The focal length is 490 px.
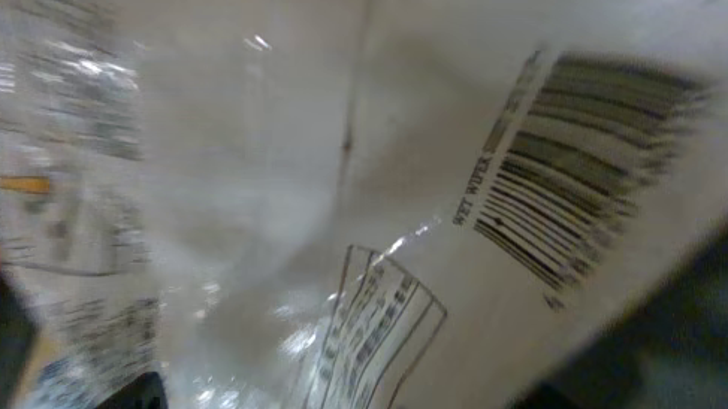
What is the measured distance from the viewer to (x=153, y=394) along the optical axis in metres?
0.087

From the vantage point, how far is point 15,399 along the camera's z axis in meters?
0.151

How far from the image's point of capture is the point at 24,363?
0.484 feet

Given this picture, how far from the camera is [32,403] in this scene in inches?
5.90

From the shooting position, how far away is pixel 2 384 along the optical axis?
0.477ft
